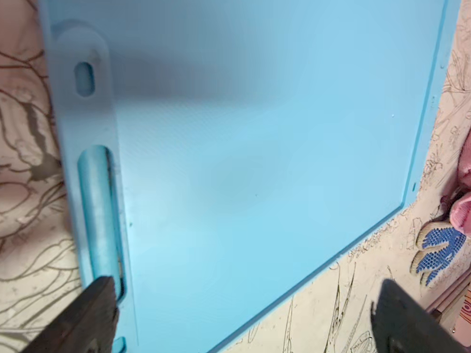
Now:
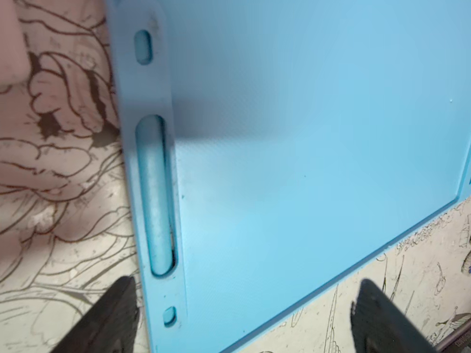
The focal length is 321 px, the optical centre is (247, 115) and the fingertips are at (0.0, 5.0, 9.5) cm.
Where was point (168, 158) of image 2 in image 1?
[114, 187]
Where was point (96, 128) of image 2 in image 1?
[35, 161]
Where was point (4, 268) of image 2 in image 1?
out of view
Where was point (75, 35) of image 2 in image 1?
[10, 68]
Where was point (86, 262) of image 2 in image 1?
[25, 300]
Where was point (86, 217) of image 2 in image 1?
[25, 253]
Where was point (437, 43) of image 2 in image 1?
[377, 64]
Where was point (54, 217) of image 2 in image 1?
out of view
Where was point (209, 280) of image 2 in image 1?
[159, 305]
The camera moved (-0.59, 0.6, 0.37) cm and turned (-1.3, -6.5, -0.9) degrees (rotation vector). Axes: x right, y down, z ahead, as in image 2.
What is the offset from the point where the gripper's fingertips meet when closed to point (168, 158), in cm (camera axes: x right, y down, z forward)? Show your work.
In image 1: (114, 187)
Lens distortion: small, but non-square pixels can throw off triangulation
Estimated depth ≈ 11.2 cm
Right of the camera = (x − centre x) × depth / focal length = (168 − 247) × 11.2 / 321 = -2.8 cm
Down from the camera = (y − centre y) × depth / focal length = (158 − 115) × 11.2 / 321 = 1.5 cm
From the fingertips = (right, down, depth) − fingertips = (-2.8, 1.5, 11.2) − (0.0, 5.0, 9.5) = (-2.8, -3.5, 1.7) cm
Is that point where the fingertips would close? no
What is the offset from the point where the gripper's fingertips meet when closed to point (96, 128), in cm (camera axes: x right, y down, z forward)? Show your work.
In image 1: (35, 161)
Lens distortion: small, but non-square pixels can throw off triangulation
Estimated depth ≈ 9.8 cm
Right of the camera = (x − centre x) × depth / focal length = (96 − 247) × 9.8 / 321 = -4.6 cm
Down from the camera = (y − centre y) × depth / focal length = (128 − 115) × 9.8 / 321 = 0.4 cm
From the fingertips = (right, down, depth) − fingertips = (-4.6, 0.4, 9.8) − (0.0, 5.0, 9.5) = (-4.6, -4.6, 0.3) cm
Is that point where the fingertips would close? no
